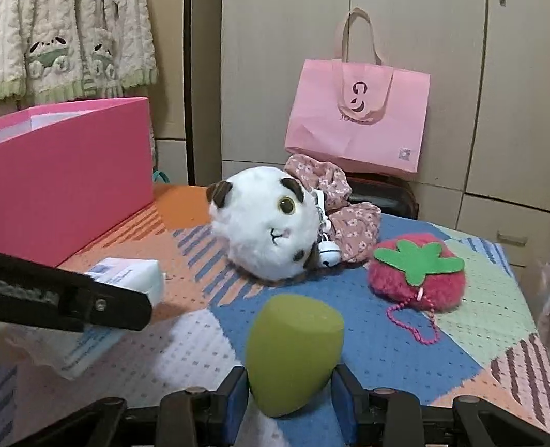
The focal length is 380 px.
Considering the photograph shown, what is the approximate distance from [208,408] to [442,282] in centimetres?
17.4

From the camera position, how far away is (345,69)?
89.6 centimetres

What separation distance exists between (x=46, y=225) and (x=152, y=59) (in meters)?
1.009

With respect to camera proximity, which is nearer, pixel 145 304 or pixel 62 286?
pixel 62 286

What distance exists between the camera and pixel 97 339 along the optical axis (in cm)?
15.4

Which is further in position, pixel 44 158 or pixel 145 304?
pixel 44 158

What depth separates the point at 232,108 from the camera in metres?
1.081

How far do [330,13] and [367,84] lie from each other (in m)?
0.235

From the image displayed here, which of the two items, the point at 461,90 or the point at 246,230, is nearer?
the point at 246,230

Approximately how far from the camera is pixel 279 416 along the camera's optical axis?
14.5 cm

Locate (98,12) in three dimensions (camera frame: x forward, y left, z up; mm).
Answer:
(945, 522, 658)

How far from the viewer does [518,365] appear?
0.607ft

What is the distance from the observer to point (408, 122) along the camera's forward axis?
0.835m

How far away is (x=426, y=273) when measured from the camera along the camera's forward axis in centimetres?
22.1

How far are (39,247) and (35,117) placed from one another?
259 mm

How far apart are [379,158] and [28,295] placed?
83.9 cm

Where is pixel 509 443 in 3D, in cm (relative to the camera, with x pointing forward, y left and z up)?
(6.4, -5.3, -4.7)

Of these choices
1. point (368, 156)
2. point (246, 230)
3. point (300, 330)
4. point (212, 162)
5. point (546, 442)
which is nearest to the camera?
point (546, 442)

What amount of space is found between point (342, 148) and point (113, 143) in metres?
0.644

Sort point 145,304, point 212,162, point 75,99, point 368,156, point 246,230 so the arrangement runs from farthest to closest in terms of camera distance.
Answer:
point 212,162
point 75,99
point 368,156
point 246,230
point 145,304

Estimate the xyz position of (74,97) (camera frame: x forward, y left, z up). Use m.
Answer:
(0.926, 0.547, 0.368)

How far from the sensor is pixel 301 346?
5.14 inches

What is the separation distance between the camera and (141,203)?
37.8 centimetres
